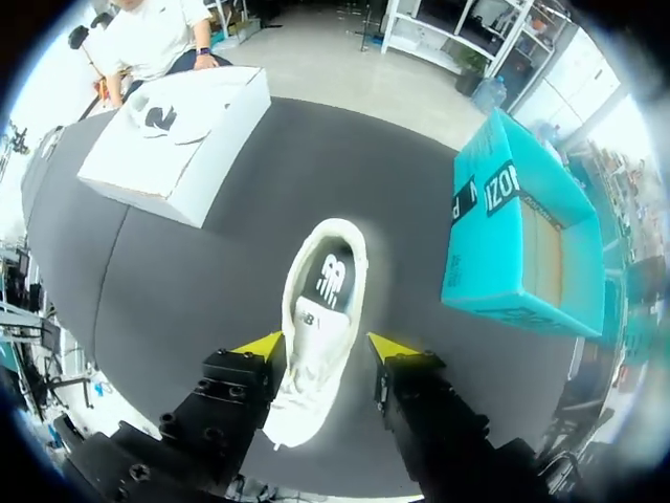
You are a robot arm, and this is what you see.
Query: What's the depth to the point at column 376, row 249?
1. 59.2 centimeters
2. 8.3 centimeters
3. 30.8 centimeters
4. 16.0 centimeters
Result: 3
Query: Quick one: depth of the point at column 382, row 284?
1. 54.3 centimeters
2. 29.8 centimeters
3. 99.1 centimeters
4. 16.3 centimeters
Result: 2
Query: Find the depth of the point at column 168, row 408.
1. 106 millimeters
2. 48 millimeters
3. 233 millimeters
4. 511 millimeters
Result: 3
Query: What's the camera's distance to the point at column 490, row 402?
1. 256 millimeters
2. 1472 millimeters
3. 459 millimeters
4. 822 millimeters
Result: 1
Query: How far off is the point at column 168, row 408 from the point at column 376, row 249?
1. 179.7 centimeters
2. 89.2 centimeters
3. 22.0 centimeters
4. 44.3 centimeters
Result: 4
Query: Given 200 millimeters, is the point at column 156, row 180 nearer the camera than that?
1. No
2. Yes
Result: 1
